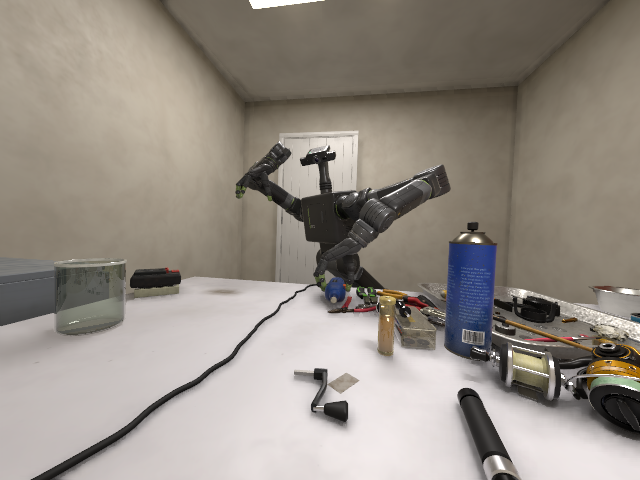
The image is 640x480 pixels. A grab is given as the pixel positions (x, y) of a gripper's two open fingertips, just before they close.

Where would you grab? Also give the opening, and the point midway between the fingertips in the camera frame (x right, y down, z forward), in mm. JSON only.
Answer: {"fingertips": [[295, 401], [341, 388]], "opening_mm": 52, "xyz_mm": [0, 160, 236]}

